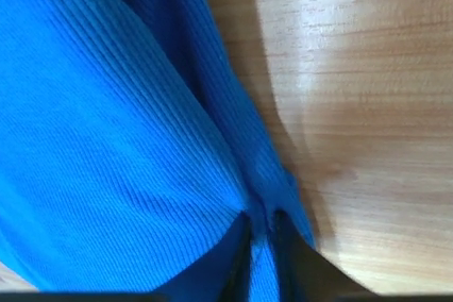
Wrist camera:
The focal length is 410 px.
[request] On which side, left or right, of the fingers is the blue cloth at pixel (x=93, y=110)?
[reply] My answer: left.
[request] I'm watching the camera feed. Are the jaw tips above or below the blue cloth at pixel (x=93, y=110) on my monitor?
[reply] The jaw tips appear below the blue cloth at pixel (x=93, y=110) in the image.
